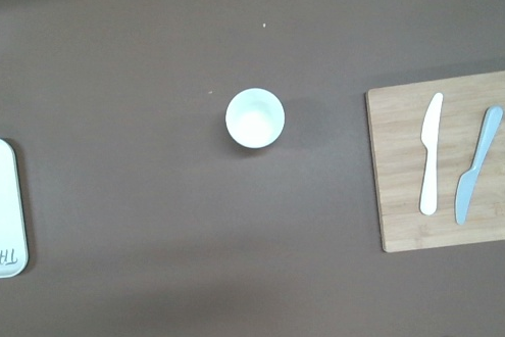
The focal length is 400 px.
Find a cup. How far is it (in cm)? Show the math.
Position in the image: (254, 113)
Opposite edges: (225, 118), (284, 118)
Span in pixels = 284 − 225 = 59 px
Real span ≈ 7.9 cm
Distance from the camera = focal length × real span / span in pixels = 400 × 7.9 / 59 = 53.6 cm
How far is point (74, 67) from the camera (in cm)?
60.6
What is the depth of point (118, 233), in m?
0.614
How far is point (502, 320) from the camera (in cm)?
58.0
